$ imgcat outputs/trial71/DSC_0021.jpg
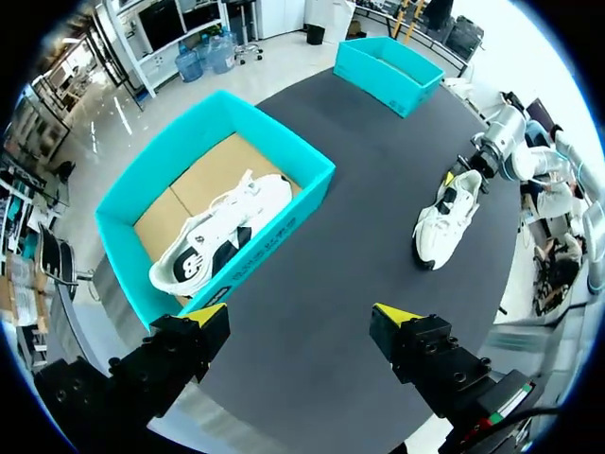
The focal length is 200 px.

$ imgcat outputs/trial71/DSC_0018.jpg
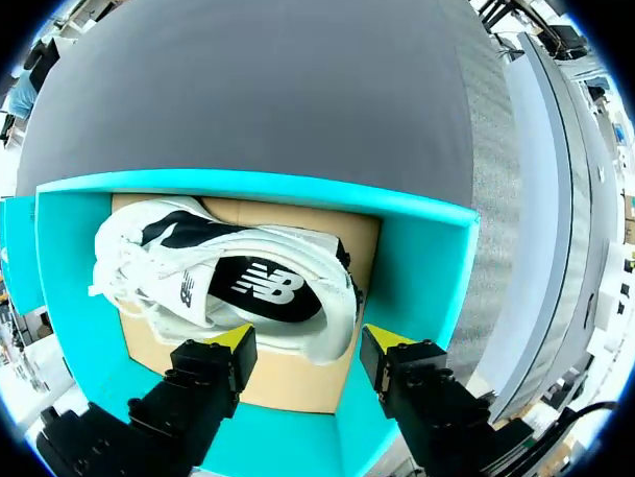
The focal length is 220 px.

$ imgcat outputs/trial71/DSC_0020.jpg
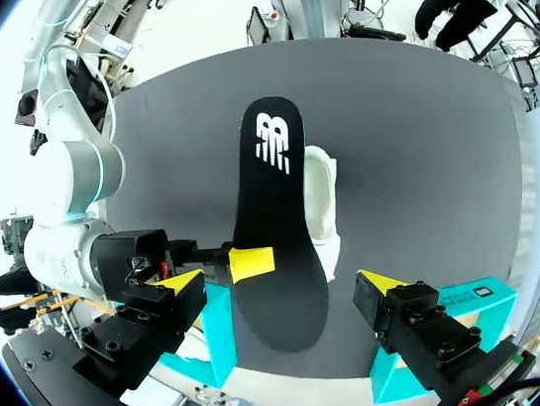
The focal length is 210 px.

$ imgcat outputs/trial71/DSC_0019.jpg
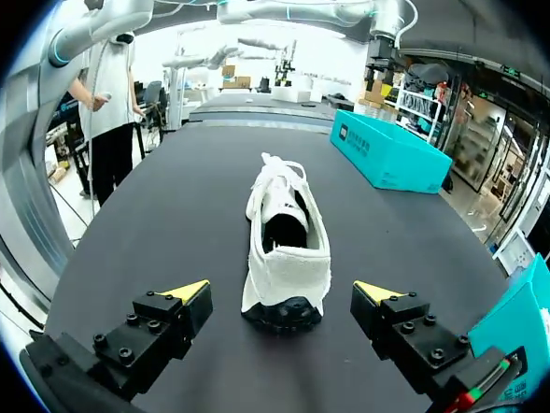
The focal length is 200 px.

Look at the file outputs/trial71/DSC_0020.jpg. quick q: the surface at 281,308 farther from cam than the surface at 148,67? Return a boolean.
false

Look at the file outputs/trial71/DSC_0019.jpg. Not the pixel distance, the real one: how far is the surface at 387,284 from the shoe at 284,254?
It comes to 20.1 centimetres.

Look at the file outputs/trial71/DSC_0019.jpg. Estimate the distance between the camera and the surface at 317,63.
Around 312.9 centimetres.

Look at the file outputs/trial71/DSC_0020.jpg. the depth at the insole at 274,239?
It's roughly 17.9 centimetres from the lens.

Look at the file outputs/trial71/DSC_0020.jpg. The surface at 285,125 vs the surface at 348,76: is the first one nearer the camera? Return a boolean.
true

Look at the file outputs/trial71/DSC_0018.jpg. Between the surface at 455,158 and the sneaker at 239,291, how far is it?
Estimated: 28.0 centimetres.

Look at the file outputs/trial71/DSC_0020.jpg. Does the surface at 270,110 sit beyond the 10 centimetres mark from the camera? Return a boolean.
true

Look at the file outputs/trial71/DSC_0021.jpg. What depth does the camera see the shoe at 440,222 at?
The camera is 34.6 centimetres from the shoe at 440,222.

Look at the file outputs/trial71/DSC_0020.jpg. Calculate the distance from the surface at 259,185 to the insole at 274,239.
Roughly 4.9 centimetres in a straight line.

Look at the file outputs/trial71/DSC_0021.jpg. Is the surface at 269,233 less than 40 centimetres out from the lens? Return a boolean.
true

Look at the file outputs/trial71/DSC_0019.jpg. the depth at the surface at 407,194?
Roughly 47.1 centimetres from the viewpoint.

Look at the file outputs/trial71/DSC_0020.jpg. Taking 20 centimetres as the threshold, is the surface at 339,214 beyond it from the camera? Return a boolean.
true

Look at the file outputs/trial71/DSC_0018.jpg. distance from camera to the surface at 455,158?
Looks like 22.0 centimetres.

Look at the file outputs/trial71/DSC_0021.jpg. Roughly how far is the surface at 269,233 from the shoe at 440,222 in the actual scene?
It's about 34.4 centimetres.

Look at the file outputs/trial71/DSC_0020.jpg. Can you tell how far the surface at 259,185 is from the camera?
Its depth is about 18.0 centimetres.

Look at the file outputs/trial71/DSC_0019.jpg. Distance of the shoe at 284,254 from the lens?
Its depth is about 14.2 centimetres.

